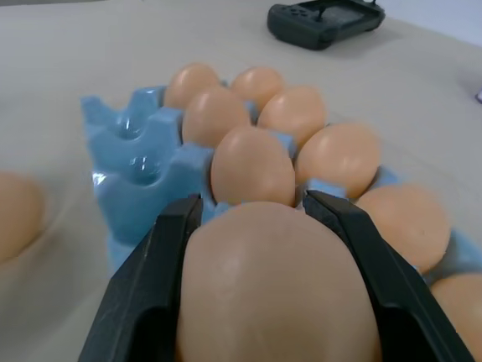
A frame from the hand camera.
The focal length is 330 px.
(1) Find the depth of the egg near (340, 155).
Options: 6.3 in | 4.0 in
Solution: 6.3 in
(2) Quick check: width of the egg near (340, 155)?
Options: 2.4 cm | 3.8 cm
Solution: 3.8 cm
